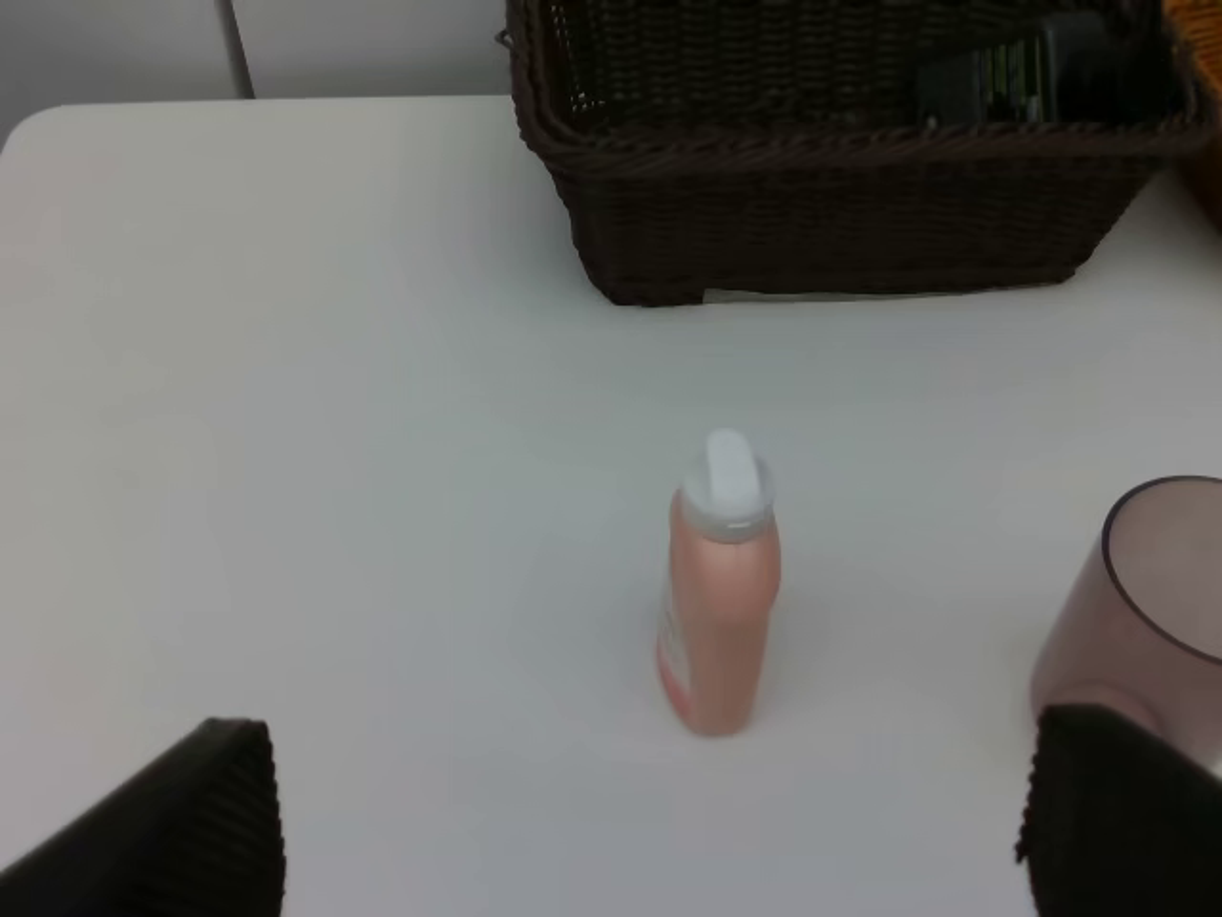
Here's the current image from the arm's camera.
> Would the dark grey bottle near (1032, 67) get closer to the centre if the camera's view shifted right?
yes
> With pixel x increasing to the right, is the dark brown basket near (820, 209)'s x-coordinate minus the image centre's x negative or positive?
positive
> If I exchange the positions of the pink white-capped bottle near (718, 614) and the dark grey bottle near (1032, 67), which way does the dark grey bottle near (1032, 67) travel in this photo, left or right?
left
> With y measured upward from the image's bottom edge, which of the pink white-capped bottle near (718, 614) or the dark grey bottle near (1032, 67) comes first when sorting by y descending?
the dark grey bottle
> Discarding the one that sits lower in the picture, which of the dark grey bottle near (1032, 67) or the pink white-capped bottle near (718, 614) is kept?
the dark grey bottle
